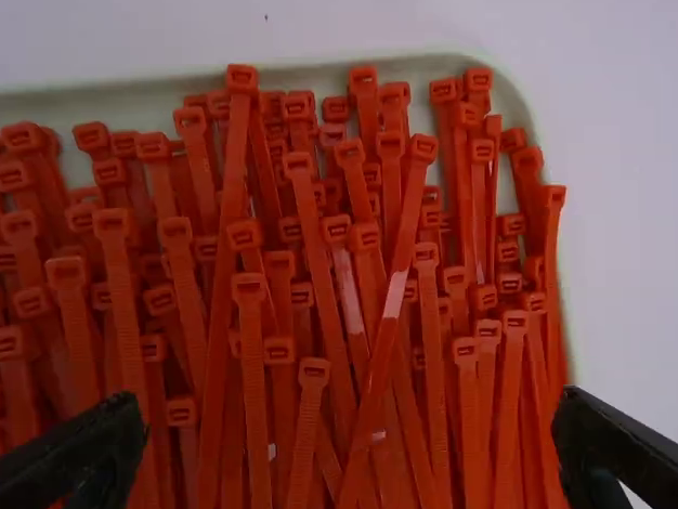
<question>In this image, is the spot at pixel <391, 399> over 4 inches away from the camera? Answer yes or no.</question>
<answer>yes</answer>
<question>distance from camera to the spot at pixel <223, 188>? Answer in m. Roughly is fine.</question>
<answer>0.13 metres</answer>
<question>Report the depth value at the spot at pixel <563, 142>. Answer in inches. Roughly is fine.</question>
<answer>7 inches</answer>
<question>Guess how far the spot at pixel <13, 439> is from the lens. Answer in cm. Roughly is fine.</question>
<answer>12 centimetres</answer>
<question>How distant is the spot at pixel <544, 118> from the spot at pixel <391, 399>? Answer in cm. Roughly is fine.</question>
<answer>13 centimetres</answer>
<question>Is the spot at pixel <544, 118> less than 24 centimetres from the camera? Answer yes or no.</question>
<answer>yes</answer>
